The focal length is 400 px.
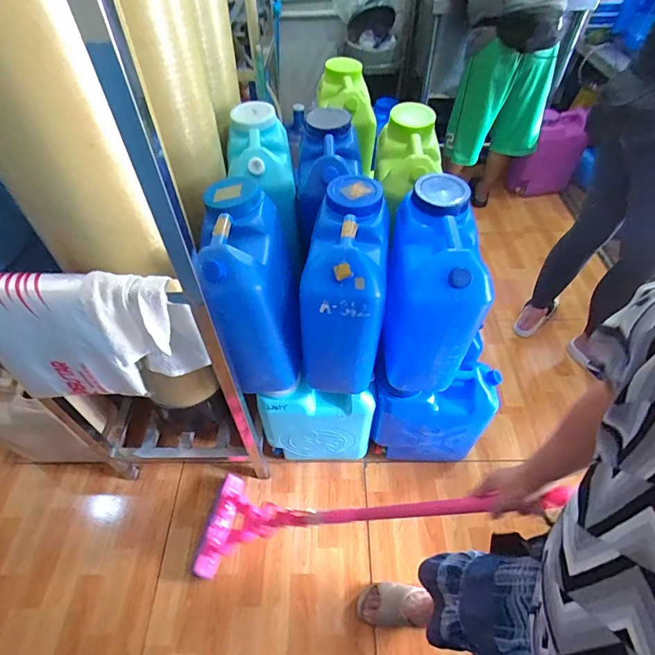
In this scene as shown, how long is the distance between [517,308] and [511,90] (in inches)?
45.12

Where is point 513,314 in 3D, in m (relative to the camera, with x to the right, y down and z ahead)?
(0.900, -0.062, 1.956)

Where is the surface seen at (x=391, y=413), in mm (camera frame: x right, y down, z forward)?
(185, 247, 1164)

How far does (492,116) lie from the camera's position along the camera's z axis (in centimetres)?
225.3

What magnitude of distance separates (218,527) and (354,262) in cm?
95.5

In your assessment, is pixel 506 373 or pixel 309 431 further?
pixel 506 373

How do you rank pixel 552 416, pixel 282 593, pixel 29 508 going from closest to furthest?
pixel 282 593
pixel 29 508
pixel 552 416

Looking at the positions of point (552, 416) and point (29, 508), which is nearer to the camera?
point (29, 508)

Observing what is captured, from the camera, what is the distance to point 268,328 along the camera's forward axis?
2.866ft

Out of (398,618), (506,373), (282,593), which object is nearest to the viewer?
(398,618)

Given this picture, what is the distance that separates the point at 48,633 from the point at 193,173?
4.292 feet

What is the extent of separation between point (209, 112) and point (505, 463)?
4.704 feet

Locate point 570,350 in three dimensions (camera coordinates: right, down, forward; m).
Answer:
(1.055, 0.098, 1.756)

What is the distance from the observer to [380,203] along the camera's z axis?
894mm

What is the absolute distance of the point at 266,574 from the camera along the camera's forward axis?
1.200m

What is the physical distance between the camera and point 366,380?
1.047 m

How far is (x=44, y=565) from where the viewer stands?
1240 millimetres

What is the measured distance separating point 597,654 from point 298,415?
933mm

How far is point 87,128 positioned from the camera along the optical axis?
21.63 inches

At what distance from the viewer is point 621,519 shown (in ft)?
0.789

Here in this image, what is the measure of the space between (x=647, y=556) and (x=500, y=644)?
0.511 m

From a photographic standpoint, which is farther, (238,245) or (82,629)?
(82,629)

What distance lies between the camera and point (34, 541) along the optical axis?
128.2 cm
